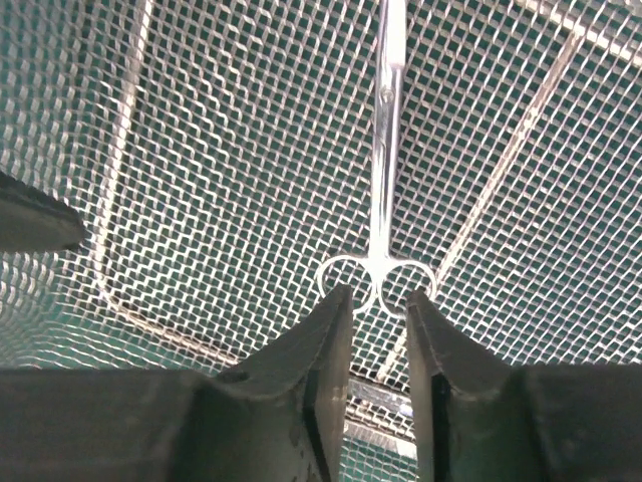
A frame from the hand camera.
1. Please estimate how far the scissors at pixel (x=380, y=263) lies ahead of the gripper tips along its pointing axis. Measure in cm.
4.1 centimetres in the pointing direction.
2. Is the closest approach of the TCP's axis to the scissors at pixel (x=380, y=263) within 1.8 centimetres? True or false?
false
